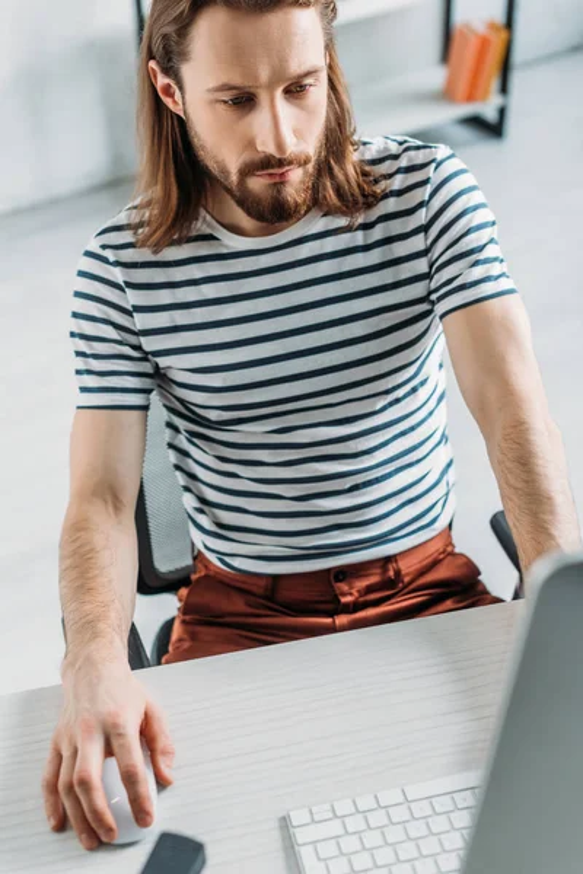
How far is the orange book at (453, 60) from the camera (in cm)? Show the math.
Endpoints: (457, 28), (450, 101)
Real size ≈ 20.4 cm
Apparent size = sqrt((457 - 450)^2 + (101 - 28)^2) = 73 px
Focal length ≈ 1680 px
Depth = focal length * real size / apparent size = 1680 * 20.4 / 73 = 469.5 cm
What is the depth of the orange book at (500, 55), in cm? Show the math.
Endpoints: (492, 21), (492, 94)
Real size ≈ 20.0 cm
Apparent size = 94 - 21 = 73 px
Depth = focal length * real size / apparent size = 1680 * 20.0 / 73 = 460.3 cm
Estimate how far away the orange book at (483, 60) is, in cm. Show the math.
Endpoints: (492, 30), (479, 102)
Real size ≈ 19.7 cm
Apparent size = sqrt((492 - 479)^2 + (102 - 30)^2) = 73 px
Depth = focal length * real size / apparent size = 1680 * 19.7 / 73 = 453.4 cm
